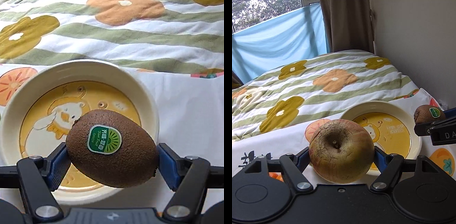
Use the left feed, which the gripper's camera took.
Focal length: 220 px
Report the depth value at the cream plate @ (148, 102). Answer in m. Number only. 0.275
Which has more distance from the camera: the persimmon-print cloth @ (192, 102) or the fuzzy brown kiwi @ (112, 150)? persimmon-print cloth
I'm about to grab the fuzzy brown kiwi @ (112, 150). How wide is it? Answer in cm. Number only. 5.6
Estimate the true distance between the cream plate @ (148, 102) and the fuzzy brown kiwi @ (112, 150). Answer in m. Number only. 0.164
